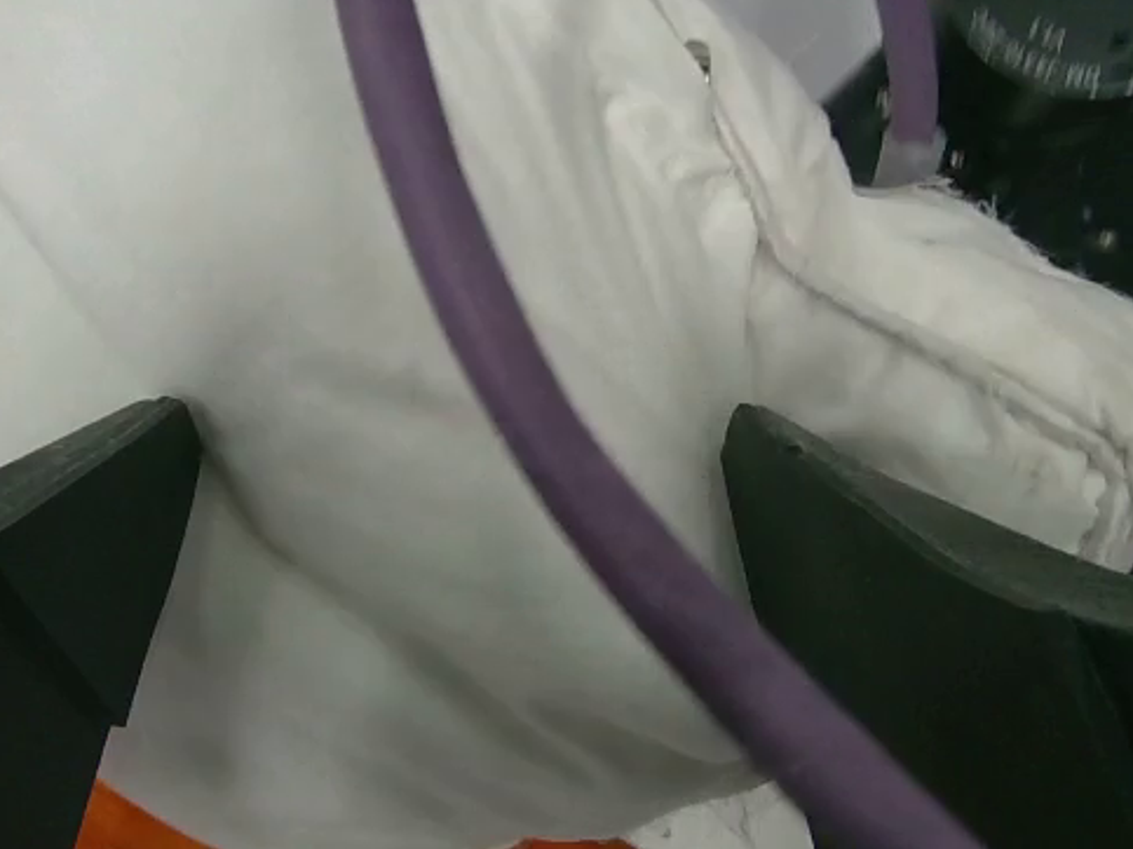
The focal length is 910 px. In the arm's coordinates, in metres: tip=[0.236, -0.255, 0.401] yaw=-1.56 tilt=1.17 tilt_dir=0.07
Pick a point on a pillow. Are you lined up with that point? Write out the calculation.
Pillow: at (195, 214)
Where the gripper would land, going straight down: (458, 418)
Offset right in the image ≈ -0.039 m
Offset up in the image ≈ 0.030 m
Image right, in the arm's axes = (cos(yaw), sin(yaw)) = (cos(-1.56), sin(-1.56)) = (0.011, -1.000)
Image up, in the arm's axes = (-sin(yaw), cos(yaw)) = (1.000, 0.011)
Move = offset right · image right + offset up · image up = -0.039 · (0.011, -1.000) + 0.030 · (1.000, 0.011) = (0.030, 0.039) m
Target = tip + move = (0.236, -0.255) + (0.030, 0.039) = (0.266, -0.216) m
Distance to move = √(0.030² + 0.039²) = 0.049 m
Lined up (within 0.02 m)? 0.049 ≥ 0.02, so no
